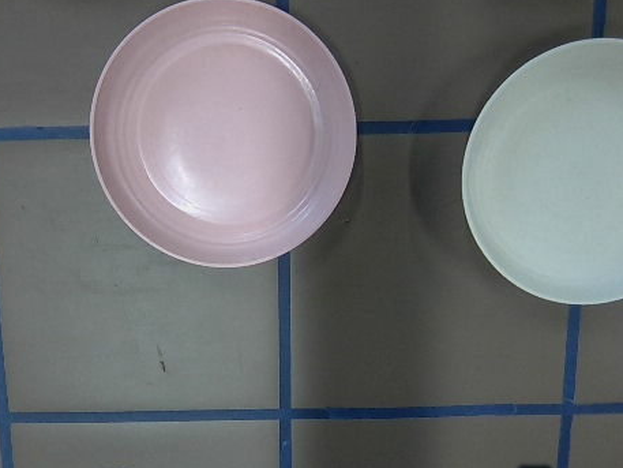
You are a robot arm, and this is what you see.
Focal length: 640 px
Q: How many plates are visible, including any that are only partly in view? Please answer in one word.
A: Two
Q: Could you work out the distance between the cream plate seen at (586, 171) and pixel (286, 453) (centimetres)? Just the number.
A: 34.1
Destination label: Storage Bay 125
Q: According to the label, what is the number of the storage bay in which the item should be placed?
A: The item should be placed in storage bay 125.
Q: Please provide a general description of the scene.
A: A pink plate and a pale, slightly greenish white plate rest on a grey-brown surface. Blue lines form a grid across the surface, and the pale plate is cut off by the right edge of the image.
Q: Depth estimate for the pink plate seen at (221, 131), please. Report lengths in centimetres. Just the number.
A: 50.1
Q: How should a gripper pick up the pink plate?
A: The gripper should grasp the plate gently by its rim and keep it level while lifting.
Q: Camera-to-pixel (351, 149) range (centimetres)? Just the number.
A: 49.8
